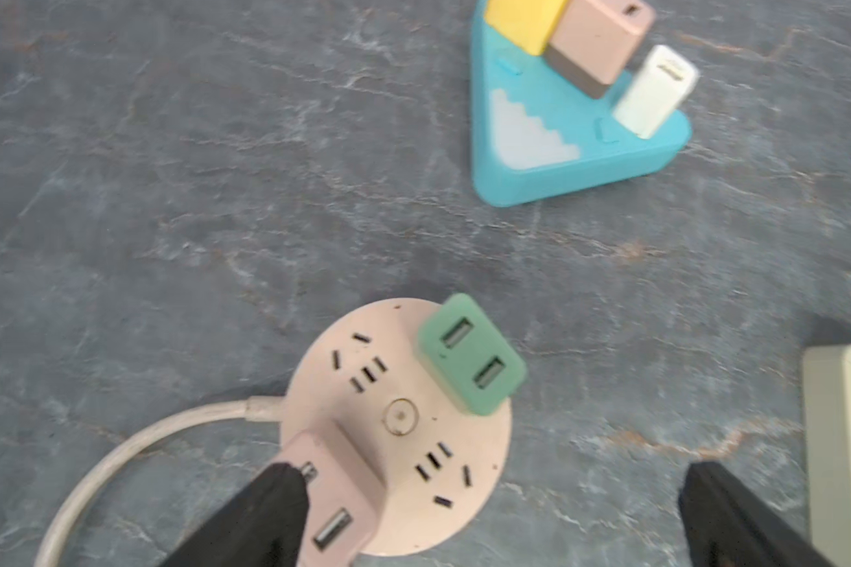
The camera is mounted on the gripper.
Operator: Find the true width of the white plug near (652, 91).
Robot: Somewhere near 2.7 centimeters.
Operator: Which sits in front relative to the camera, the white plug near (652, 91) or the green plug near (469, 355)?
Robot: Should be the green plug.
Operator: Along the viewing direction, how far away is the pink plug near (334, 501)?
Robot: About 14.3 centimeters from the camera.
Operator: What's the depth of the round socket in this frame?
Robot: Depth: 19.2 centimeters.
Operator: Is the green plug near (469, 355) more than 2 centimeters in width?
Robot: yep
